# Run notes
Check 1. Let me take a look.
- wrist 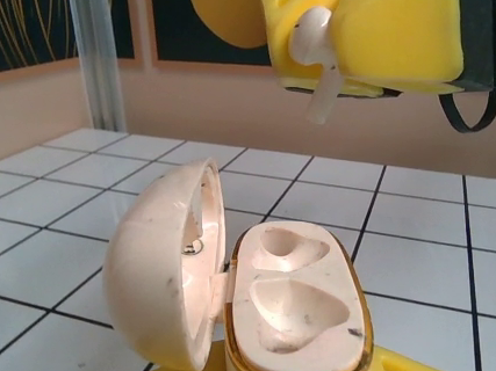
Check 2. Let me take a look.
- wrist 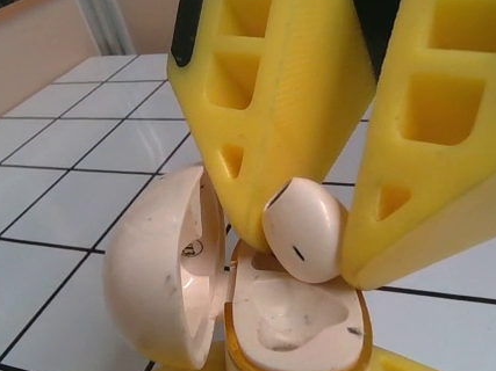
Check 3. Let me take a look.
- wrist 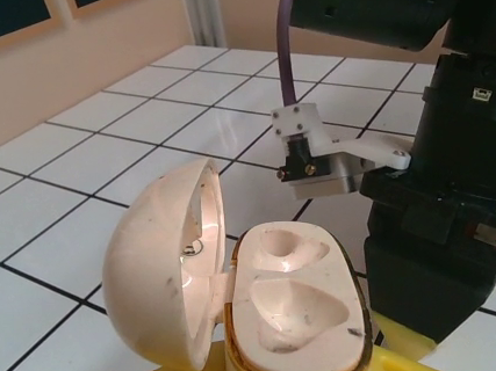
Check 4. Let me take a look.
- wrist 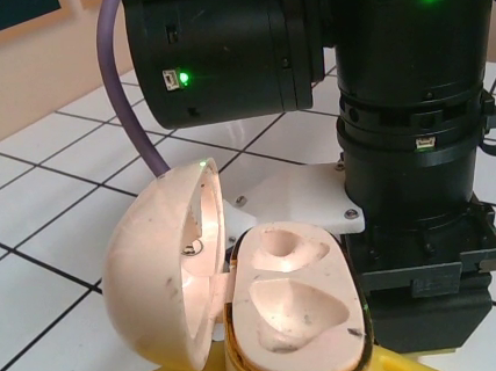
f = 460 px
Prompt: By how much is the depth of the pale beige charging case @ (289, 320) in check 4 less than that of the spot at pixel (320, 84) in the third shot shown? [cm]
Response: 51.6 cm

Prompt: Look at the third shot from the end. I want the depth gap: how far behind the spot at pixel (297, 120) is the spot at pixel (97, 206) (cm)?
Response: 31.7 cm

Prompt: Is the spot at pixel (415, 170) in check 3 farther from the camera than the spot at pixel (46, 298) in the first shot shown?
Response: No

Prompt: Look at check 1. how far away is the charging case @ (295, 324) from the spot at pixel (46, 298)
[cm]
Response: 33.8 cm

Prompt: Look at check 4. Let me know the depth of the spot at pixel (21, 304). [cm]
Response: 33.7 cm

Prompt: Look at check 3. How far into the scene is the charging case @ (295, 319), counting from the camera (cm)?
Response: 7.4 cm

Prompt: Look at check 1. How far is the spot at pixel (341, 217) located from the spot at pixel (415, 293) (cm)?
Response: 13.9 cm

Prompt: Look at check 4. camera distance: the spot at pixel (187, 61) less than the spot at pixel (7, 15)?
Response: Yes

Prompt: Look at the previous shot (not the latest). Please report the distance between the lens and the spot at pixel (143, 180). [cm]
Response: 45.9 cm

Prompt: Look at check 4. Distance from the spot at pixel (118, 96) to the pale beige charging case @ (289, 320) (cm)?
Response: 14.9 cm

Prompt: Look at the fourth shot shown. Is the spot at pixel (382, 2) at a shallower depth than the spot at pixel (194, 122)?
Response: Yes

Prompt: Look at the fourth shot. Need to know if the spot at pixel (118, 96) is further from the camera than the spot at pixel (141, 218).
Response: Yes

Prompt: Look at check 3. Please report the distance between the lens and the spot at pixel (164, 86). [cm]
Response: 66.1 cm

